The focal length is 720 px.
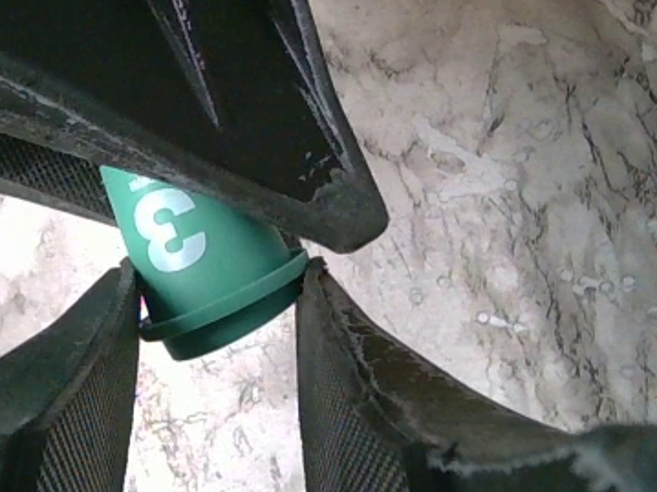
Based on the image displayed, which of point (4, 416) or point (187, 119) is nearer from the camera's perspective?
point (4, 416)

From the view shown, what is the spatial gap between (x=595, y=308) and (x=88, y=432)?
0.246 metres

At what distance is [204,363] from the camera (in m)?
0.318

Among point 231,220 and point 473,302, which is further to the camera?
point 473,302

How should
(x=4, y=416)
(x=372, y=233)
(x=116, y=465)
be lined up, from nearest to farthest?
(x=4, y=416)
(x=116, y=465)
(x=372, y=233)

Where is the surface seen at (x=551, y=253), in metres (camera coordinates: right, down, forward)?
(0.087, 0.002, 0.298)

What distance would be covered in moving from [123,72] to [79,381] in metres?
0.055

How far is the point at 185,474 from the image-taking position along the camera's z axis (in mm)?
321

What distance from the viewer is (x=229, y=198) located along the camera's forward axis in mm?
123

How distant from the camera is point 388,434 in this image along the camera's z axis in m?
0.070

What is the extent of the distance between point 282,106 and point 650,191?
0.209 metres

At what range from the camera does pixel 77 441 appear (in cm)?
8.4

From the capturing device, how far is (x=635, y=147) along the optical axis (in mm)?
292

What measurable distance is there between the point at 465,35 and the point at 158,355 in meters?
0.191

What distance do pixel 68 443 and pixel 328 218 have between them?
0.064 meters

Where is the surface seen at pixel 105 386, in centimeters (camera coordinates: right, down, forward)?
(-3.2, 2.0, 10.1)

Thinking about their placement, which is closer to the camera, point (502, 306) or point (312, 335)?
point (312, 335)

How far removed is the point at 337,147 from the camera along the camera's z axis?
0.134 metres

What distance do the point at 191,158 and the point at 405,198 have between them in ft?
0.634

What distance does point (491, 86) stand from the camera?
0.975 feet

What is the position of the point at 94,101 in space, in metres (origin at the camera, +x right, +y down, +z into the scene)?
(-0.037, -0.023, 0.108)

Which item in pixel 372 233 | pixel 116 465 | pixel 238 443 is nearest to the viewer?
pixel 116 465

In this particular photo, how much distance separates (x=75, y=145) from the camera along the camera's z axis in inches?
4.62
